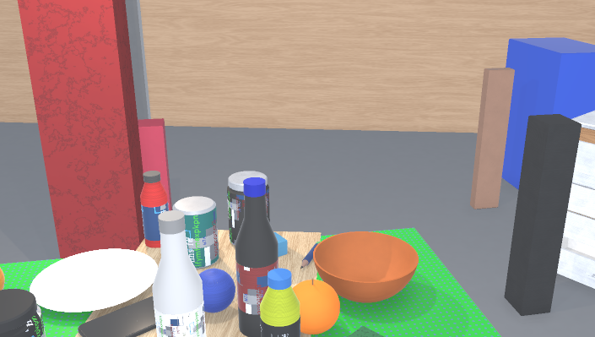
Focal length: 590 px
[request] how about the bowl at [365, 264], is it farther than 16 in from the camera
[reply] yes
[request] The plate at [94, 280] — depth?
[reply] Roughly 39.3 in.
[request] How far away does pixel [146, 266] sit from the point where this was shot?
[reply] The camera is 40.4 in from pixel [146, 266].
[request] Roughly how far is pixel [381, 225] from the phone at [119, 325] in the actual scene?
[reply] 85.3 in
